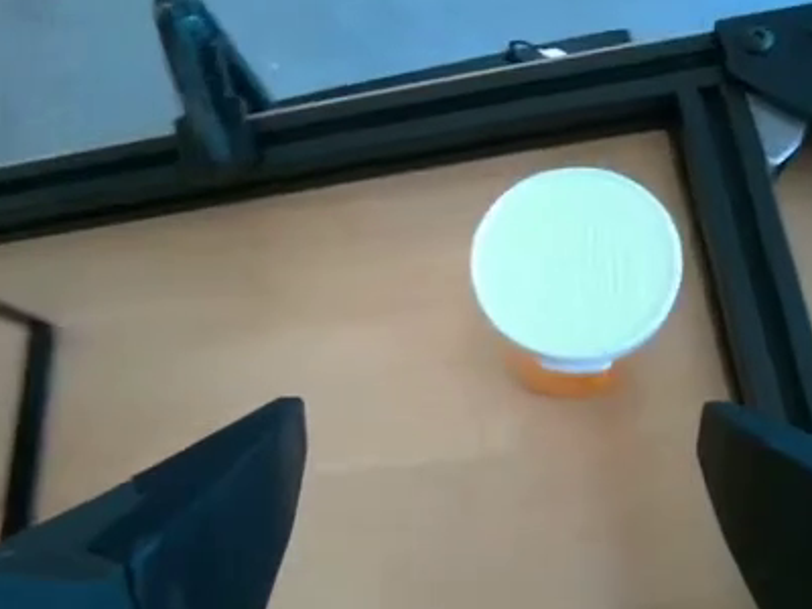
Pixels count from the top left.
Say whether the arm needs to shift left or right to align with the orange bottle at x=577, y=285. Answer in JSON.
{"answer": "right"}

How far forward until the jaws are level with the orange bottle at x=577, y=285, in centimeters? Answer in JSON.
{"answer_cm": 3.9}

